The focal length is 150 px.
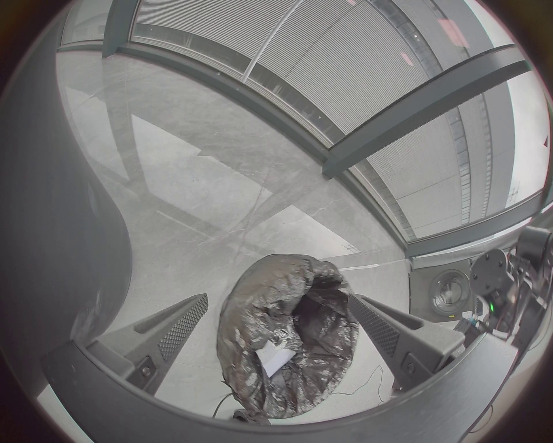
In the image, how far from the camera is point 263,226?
46.2 centimetres

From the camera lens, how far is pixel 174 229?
31.9cm

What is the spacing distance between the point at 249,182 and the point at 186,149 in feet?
0.733

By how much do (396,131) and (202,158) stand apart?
732 millimetres

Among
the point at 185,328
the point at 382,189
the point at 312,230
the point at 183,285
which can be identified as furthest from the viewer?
the point at 382,189

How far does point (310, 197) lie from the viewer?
0.634 meters

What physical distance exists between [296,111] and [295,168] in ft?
1.046

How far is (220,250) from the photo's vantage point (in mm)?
370

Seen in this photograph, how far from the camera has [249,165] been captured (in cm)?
50.1

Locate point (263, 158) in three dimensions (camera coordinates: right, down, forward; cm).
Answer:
(-5.0, -24.5, 54.7)

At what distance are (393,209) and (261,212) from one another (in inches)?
44.14

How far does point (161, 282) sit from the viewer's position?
0.270 m

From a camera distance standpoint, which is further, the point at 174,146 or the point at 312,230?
the point at 312,230

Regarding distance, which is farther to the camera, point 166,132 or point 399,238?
point 399,238

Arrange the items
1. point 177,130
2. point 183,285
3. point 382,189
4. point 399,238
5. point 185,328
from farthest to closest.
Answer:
point 399,238 > point 382,189 > point 177,130 > point 183,285 > point 185,328

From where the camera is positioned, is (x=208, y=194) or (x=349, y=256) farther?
(x=349, y=256)

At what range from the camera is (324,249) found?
584 mm

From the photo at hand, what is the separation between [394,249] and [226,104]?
1.606 meters

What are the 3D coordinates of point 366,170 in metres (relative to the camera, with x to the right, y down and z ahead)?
(0.554, -0.318, 0.808)

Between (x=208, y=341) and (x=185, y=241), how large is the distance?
252mm

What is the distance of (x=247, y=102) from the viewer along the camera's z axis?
572mm

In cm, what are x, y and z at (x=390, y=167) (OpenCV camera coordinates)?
(69.3, -33.3, 74.5)

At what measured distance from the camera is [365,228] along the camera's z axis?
86.1 centimetres
